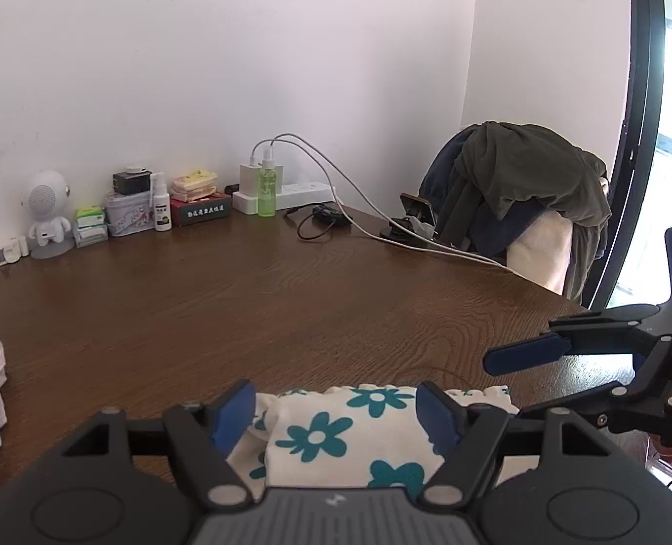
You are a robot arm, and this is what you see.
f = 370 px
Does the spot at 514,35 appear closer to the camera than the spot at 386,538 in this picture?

No

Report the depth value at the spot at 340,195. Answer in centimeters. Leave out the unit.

96.6

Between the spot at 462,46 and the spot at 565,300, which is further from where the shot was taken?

spot at 462,46

